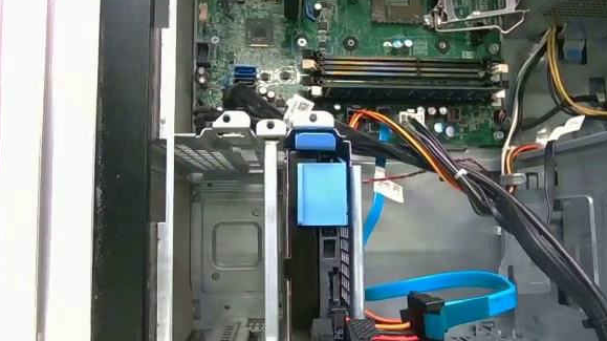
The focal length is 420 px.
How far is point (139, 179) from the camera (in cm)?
15.2
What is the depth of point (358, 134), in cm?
25.3
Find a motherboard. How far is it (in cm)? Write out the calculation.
Location: (318, 9)
Edge pixels: (197, 27), (500, 34)
Apparent span = √((500 - 197)² + (34 - 27)²) = 303 px
Real span ≈ 24.1 cm
Distance = focal length · real span / apparent span = 420 · 24.1 / 303 = 33.4 cm
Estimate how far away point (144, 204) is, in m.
0.15
